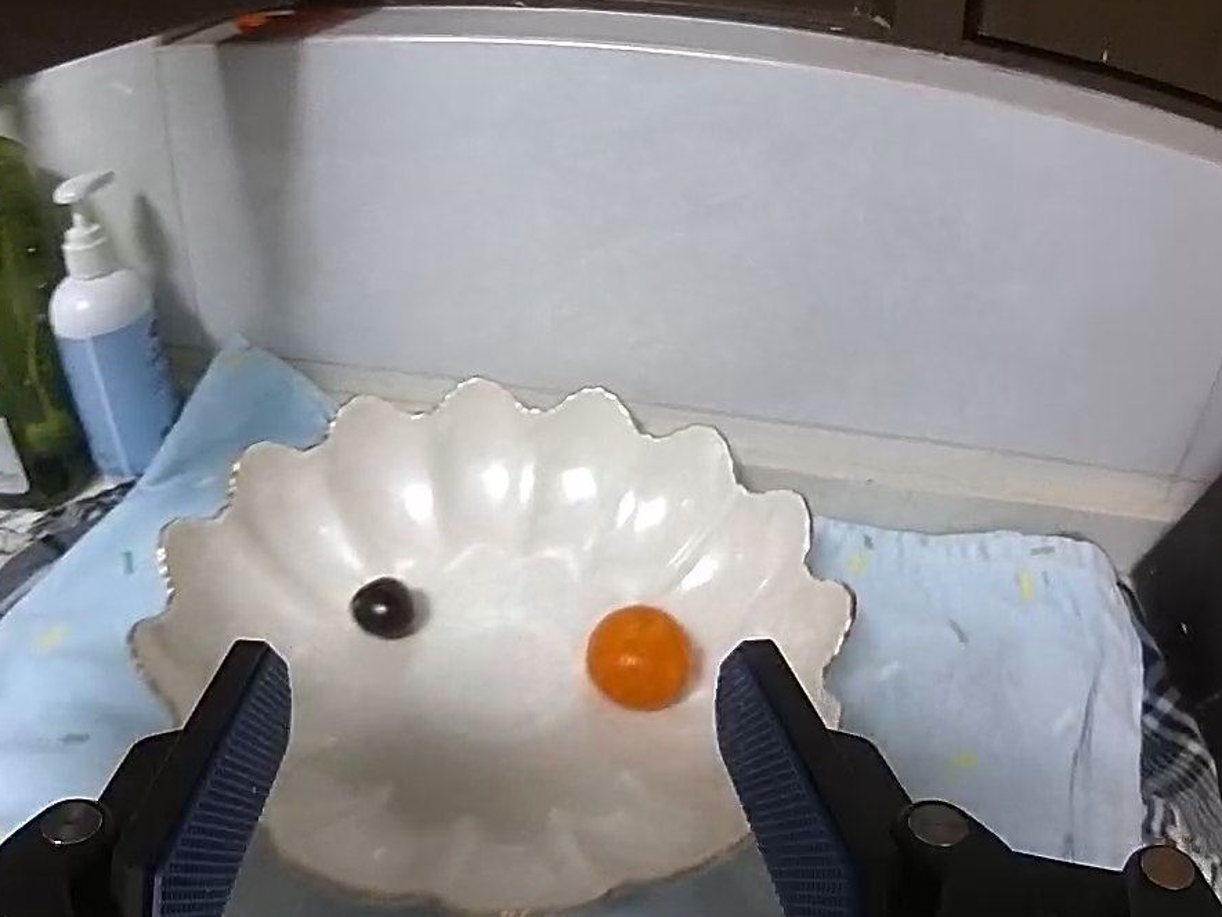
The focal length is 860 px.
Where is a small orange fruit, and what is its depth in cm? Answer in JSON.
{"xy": [640, 647], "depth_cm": 33.2}
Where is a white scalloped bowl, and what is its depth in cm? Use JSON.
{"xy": [456, 766], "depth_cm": 32.1}
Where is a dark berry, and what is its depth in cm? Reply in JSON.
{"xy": [387, 610], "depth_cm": 36.8}
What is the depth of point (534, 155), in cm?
38.4
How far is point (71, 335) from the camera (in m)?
0.42
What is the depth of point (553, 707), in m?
0.35
